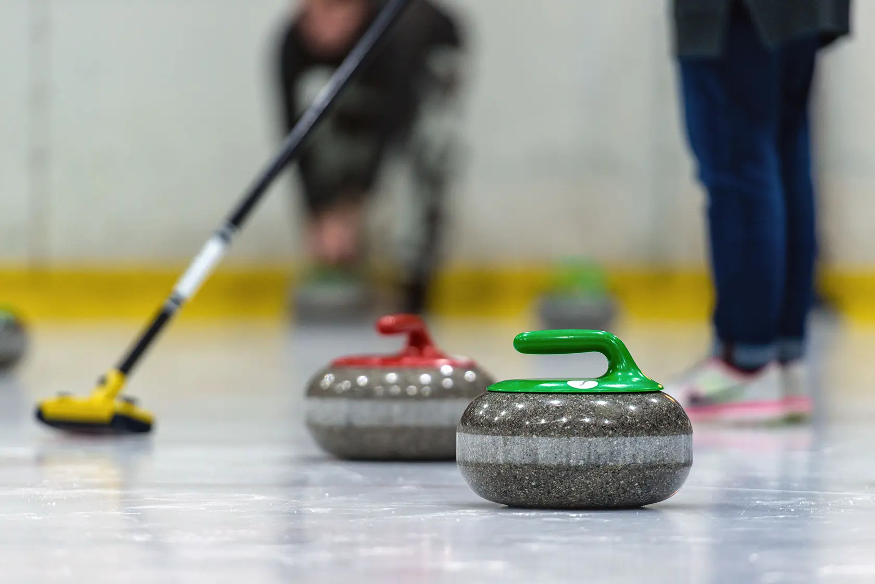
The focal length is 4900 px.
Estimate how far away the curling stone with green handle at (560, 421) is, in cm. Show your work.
Opposite edges: (456, 429), (692, 429)
Real span ≈ 38.2 cm
Span in pixels = 692 − 456 = 236 px
Depth = focal length × real span / span in pixels = 4900 × 38.2 / 236 = 793.1 cm
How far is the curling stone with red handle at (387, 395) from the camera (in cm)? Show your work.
Opposite edges: (308, 382), (493, 382)
Real span ≈ 32.1 cm
Span in pixels = 493 − 308 = 185 px
Depth = focal length × real span / span in pixels = 4900 × 32.1 / 185 = 850.2 cm
